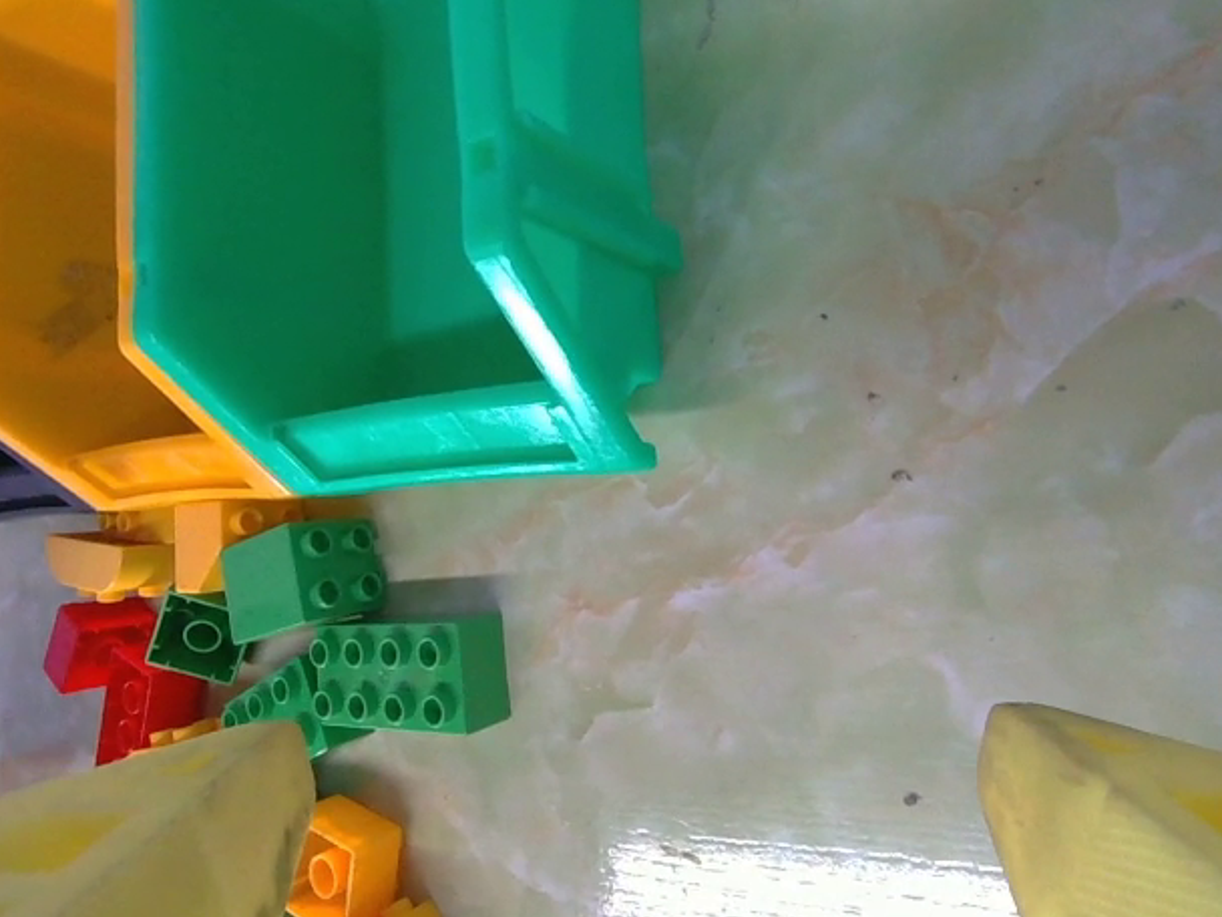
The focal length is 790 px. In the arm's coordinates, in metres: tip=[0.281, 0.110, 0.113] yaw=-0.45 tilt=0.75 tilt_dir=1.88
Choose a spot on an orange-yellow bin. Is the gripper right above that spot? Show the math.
Orange-yellow bin: pixel (63, 397)
Where the gripper would land: (881, 629)
Offset right in the picture ≈ -0.273 m
Offset up in the picture ≈ 0.075 m
Picture right, in the arm's axes = (cos(yaw), sin(yaw)) = (cos(-0.45), sin(-0.45)) = (0.900, -0.435)
Picture up, in the arm's axes = (-sin(yaw), cos(yaw)) = (0.435, 0.900)
Move = offset right · picture right + offset up · picture up = -0.273 · (0.900, -0.435) + 0.075 · (0.435, 0.900) = (-0.213, 0.186) m
New position = tip + move = (0.281, 0.110) + (-0.213, 0.186) = (0.068, 0.296) m
Distance to move = √((-0.213)² + 0.186²) = 0.283 m
Lined up (within 0.02 m)? 0.283 ≥ 0.02, so no
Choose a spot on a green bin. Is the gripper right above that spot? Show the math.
Green bin: pixel (402, 250)
Where the gripper would land: (881, 629)
Offset right in the picture ≈ -0.146 m
Offset up in the picture ≈ 0.116 m
Picture right, in the arm's axes = (cos(yaw), sin(yaw)) = (cos(-0.45), sin(-0.45)) = (0.900, -0.435)
Picture up, in the arm's axes = (-sin(yaw), cos(yaw)) = (0.435, 0.900)
Move = offset right · picture right + offset up · picture up = -0.146 · (0.900, -0.435) + 0.116 · (0.435, 0.900) = (-0.081, 0.168) m
New position = tip + move = (0.281, 0.110) + (-0.081, 0.168) = (0.200, 0.278) m
Distance to move = √((-0.081)² + 0.168²) = 0.187 m
Lined up (within 0.02 m)? 0.187 ≥ 0.02, so no
